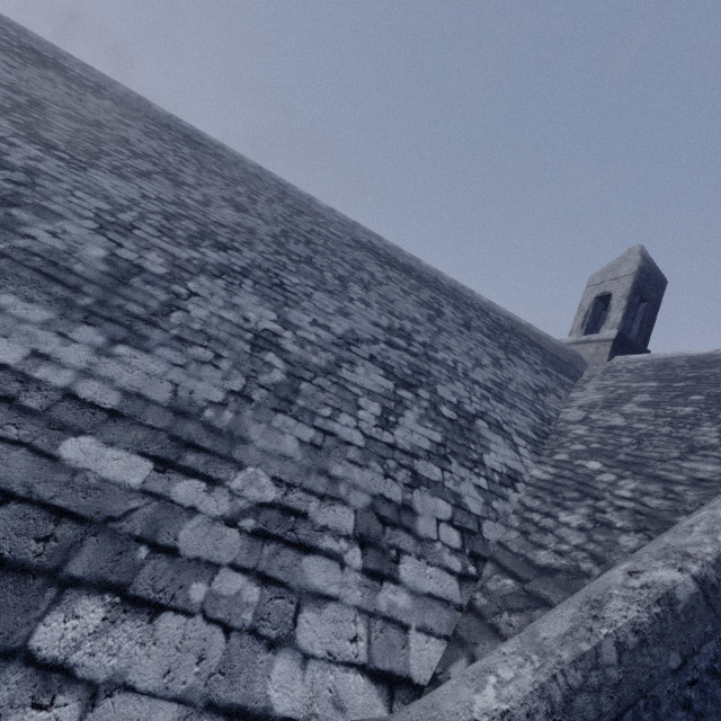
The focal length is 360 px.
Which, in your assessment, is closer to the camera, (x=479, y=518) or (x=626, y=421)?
(x=479, y=518)

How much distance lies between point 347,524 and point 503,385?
14.0ft

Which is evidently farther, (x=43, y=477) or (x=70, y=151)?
(x=70, y=151)

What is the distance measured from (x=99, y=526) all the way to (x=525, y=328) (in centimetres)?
971

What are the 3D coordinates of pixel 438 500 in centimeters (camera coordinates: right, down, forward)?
(78, 139, 358)

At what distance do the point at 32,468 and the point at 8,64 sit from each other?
26.4 feet

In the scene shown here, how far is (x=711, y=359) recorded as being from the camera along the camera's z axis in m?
6.96

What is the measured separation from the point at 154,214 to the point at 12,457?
11.9 ft

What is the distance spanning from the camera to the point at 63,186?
4188mm

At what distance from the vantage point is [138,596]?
1975 millimetres

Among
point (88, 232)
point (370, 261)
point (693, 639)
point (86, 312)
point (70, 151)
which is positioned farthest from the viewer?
point (370, 261)

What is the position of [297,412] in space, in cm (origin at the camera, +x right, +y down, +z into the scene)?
(-60, 51, 348)

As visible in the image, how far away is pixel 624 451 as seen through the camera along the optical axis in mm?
4520

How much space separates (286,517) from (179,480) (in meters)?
0.81

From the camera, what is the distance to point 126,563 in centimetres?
205

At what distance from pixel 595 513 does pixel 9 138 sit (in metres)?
7.87

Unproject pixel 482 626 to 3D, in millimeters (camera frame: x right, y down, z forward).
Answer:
(903, 1967, 2662)

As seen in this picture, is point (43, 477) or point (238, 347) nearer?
point (43, 477)

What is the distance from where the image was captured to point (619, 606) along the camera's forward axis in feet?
7.20

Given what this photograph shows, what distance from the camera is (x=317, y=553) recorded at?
8.59 ft

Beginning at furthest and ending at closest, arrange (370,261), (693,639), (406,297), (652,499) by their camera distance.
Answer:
(370,261)
(406,297)
(652,499)
(693,639)

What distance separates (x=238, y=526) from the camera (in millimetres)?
2484

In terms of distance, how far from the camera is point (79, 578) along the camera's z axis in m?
1.91
